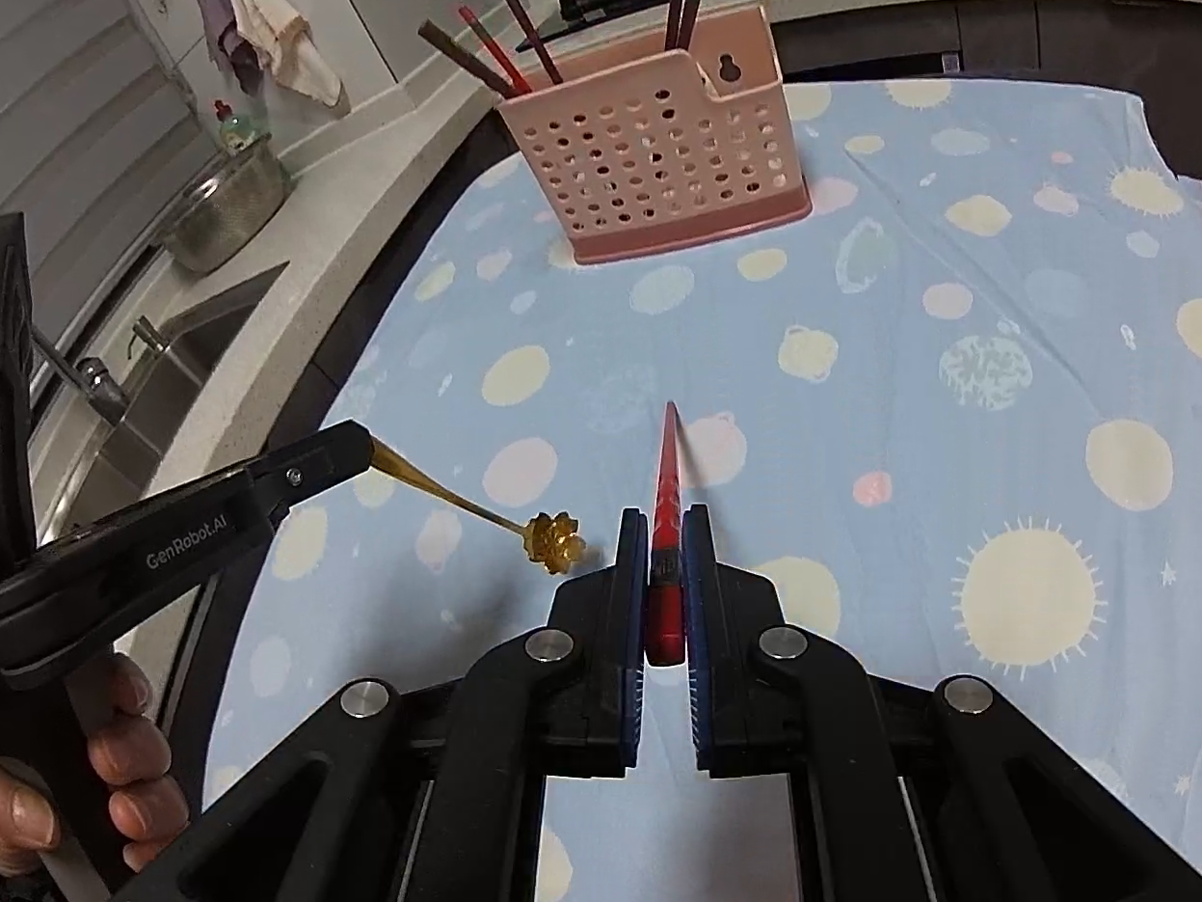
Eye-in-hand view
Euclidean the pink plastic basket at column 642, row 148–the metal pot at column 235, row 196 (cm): 72
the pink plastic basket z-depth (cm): 37
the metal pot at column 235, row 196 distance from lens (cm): 70
